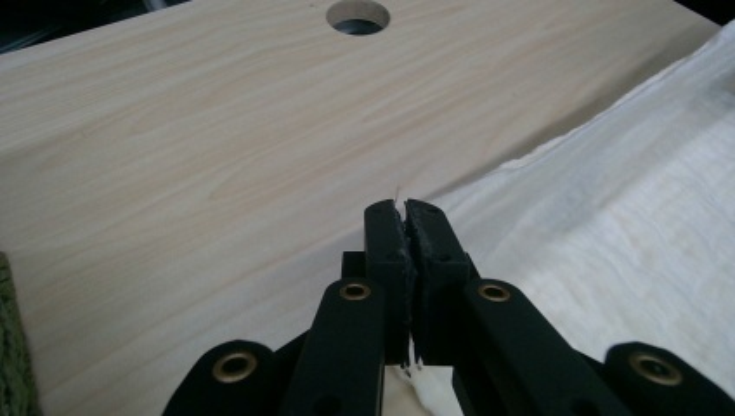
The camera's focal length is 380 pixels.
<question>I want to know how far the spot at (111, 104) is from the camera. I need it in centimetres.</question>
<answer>23.2 cm.</answer>
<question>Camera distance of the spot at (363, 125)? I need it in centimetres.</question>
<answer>23.1 cm.</answer>
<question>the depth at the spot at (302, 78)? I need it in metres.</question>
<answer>0.251 m.</answer>
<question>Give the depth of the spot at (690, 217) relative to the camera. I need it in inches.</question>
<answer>8.1 in.</answer>
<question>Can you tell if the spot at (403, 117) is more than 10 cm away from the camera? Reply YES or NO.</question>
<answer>YES.</answer>
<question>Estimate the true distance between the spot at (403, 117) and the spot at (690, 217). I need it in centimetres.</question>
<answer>17.1 cm.</answer>
